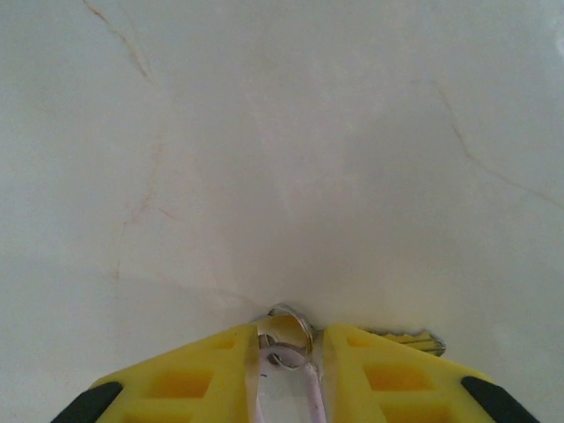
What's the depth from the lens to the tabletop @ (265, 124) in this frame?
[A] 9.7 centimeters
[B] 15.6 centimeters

A

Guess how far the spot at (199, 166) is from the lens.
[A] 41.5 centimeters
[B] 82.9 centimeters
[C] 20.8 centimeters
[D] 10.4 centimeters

D

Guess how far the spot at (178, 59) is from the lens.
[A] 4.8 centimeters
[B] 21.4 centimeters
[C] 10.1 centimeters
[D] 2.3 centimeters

C

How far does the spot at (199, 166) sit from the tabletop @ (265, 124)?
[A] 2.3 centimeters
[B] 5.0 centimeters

A

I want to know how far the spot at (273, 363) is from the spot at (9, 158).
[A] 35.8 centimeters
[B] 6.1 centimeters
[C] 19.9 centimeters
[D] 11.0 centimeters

D

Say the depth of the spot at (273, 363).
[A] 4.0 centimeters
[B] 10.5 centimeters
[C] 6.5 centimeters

B

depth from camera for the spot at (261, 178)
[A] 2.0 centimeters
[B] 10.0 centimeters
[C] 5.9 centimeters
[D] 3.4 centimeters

B

